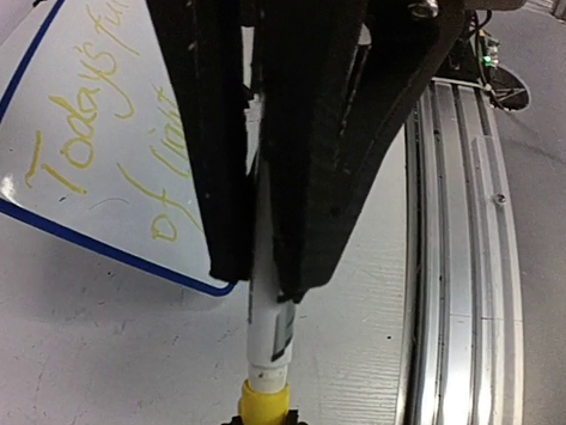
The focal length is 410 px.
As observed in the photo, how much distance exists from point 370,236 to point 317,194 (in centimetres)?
30.6

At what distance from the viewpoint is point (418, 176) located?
399 mm

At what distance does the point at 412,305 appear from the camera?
32.6 centimetres

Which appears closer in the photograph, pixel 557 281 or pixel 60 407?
pixel 60 407

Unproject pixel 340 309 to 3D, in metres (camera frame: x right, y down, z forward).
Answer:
(0.048, 0.080, 0.327)

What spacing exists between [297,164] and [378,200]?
333 millimetres

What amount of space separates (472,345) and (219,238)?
294mm

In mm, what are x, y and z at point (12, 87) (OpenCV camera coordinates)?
(-165, -79, 205)

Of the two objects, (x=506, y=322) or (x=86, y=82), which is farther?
(x=506, y=322)

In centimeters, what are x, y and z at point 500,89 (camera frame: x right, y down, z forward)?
(27.9, -15.9, 45.7)

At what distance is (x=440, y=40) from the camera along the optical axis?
82mm

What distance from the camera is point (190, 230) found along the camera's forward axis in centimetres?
29.6

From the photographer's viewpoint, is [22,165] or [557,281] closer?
[22,165]

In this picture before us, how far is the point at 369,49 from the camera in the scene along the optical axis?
0.284 ft

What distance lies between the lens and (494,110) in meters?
0.44

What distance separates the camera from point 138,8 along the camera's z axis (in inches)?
13.41

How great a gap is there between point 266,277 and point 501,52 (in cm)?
59.0

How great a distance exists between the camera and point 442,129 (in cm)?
42.0

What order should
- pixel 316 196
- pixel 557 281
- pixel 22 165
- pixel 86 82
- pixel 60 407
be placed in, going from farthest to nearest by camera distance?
1. pixel 557 281
2. pixel 60 407
3. pixel 86 82
4. pixel 22 165
5. pixel 316 196

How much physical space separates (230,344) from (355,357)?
0.332ft

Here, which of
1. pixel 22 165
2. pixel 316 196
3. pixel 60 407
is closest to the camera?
pixel 316 196

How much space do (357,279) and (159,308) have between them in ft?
0.56

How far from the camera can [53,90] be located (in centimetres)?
23.2
